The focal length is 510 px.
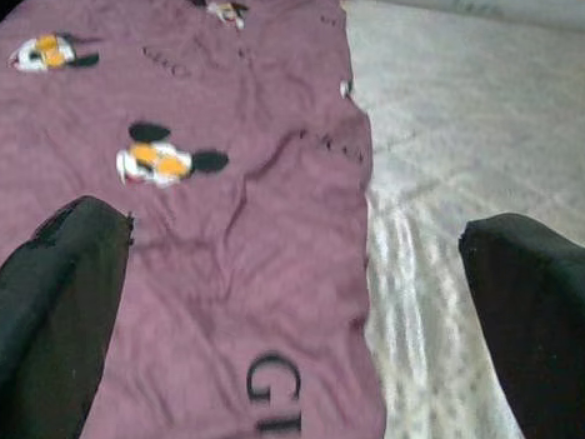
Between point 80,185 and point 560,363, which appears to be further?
point 80,185

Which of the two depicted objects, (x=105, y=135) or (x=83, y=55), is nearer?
(x=105, y=135)

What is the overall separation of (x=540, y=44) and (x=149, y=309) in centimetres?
109.2

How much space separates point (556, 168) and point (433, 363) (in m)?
0.438

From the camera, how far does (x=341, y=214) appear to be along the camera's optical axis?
0.574 metres

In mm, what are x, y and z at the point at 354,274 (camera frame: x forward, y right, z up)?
(492, 58, -52)

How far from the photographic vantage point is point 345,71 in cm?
86.7

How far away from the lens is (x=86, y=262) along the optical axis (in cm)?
7.5

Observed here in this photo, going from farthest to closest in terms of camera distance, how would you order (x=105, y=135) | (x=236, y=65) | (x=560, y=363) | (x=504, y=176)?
(x=236, y=65) > (x=504, y=176) > (x=105, y=135) > (x=560, y=363)

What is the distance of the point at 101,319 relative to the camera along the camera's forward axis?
0.085m

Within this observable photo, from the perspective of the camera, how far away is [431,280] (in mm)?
551

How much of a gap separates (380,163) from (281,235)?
0.240m

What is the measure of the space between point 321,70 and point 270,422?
1.999ft

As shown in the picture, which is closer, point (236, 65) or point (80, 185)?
point (80, 185)

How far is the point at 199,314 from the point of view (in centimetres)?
44.2

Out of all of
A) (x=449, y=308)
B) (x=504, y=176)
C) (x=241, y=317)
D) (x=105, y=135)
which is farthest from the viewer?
(x=504, y=176)

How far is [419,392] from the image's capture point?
0.450m

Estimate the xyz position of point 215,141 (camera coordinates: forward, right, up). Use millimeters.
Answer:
(657, -100, 100)

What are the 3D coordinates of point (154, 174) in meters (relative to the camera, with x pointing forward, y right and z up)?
(0.591, -0.162, 0.052)

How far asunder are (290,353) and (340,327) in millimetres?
49

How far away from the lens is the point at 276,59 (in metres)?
0.851

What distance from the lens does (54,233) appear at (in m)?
0.078

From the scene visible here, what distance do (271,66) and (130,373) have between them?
0.580 meters
